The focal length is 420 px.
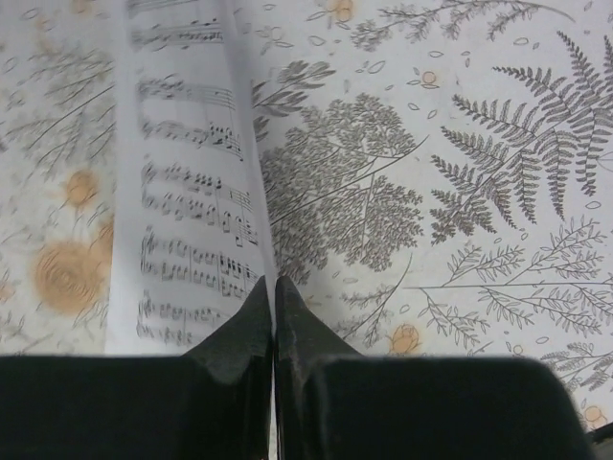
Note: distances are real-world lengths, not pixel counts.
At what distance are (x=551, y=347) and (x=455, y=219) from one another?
0.104 metres

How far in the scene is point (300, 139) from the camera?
249 millimetres

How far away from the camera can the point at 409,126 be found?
254mm

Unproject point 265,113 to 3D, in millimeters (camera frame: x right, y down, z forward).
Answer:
(-25, -69, 247)

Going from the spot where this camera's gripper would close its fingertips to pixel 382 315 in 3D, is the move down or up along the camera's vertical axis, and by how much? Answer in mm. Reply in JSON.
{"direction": "down", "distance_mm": 34}

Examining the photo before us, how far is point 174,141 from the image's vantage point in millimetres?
233

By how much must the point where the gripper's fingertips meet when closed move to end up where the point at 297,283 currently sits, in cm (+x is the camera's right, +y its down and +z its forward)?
(0.5, 1.3, 10.7)

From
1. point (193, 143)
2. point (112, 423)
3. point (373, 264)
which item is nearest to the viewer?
point (112, 423)

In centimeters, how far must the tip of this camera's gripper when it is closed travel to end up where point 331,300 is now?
11.6

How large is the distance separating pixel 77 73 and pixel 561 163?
0.298 metres

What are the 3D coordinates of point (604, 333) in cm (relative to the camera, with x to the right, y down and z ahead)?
(19.0, 6.6, 27.5)

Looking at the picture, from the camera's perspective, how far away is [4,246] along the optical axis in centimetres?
24.0

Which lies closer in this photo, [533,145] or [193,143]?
[193,143]

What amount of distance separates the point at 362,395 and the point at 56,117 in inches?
10.57

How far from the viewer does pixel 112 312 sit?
247mm

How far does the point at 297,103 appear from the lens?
9.75 inches

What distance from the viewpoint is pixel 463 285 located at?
0.265m

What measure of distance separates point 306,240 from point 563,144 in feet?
0.551

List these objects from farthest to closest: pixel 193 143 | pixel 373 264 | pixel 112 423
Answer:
1. pixel 373 264
2. pixel 193 143
3. pixel 112 423

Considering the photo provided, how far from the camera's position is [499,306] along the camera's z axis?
0.268m

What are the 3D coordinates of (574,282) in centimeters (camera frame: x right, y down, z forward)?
(16.8, 3.3, 27.0)

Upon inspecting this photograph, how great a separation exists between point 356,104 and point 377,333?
14.0cm

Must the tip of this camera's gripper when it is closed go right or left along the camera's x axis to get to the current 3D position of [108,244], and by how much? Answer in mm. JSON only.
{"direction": "left", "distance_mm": 110}

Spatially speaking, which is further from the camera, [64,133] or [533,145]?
[533,145]

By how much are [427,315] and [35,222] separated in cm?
24.9

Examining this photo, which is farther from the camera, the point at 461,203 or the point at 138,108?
the point at 461,203

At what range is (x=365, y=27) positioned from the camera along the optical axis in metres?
0.247
